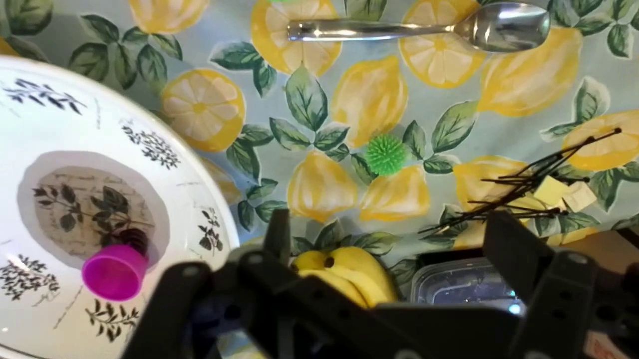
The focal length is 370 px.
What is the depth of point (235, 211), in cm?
37.3
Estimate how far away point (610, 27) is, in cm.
30.0
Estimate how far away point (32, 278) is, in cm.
40.5
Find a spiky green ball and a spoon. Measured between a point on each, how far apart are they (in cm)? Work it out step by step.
Spiky green ball: pixel (385, 151), depth ~ 35.2 cm
Spoon: pixel (506, 28), depth ~ 28.8 cm
Gap across the image ~ 12.5 cm
Depth gap = 35.2 - 28.8 = 6.4 cm
Total distance = sqrt(gap across the image**2 + depth gap**2) = sqrt(12.5**2 + 6.4**2) = 14.0 cm
